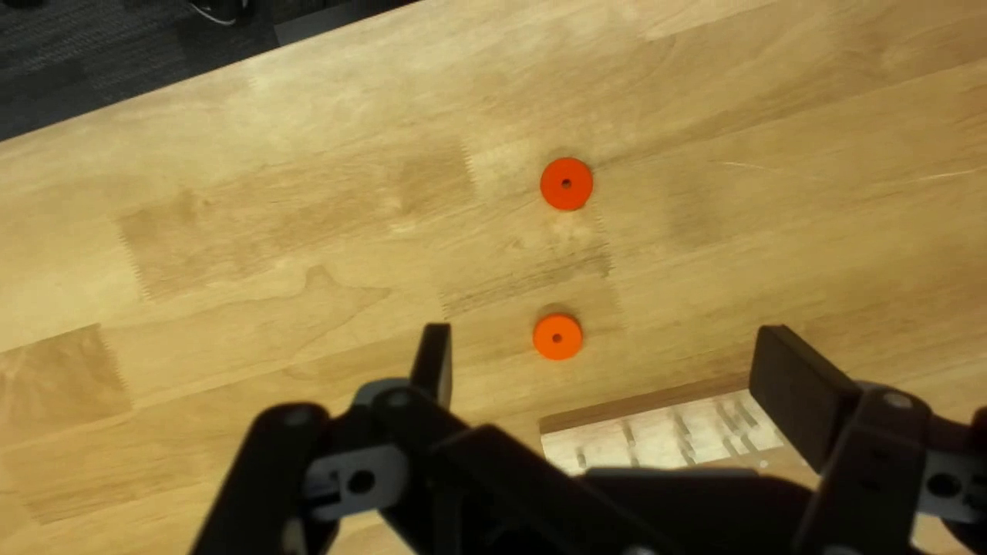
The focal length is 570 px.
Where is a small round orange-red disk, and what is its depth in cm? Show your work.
Position in the image: (567, 178)
Edge pixels: (540, 183), (592, 183)
Apparent size = 592 - 540 = 52 px
Physical size ~ 3.6 cm
Distance = focal length * physical size / apparent size = 570 * 3.6 / 52 = 39.5 cm
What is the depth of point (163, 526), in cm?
49.0
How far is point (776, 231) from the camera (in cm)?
41.1
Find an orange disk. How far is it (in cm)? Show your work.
Position in the image: (557, 330)
Edge pixels: (533, 336), (582, 336)
Apparent size = 582 - 533 = 49 px
Physical size ~ 3.6 cm
Distance = focal length * physical size / apparent size = 570 * 3.6 / 49 = 41.9 cm
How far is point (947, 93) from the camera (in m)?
0.385
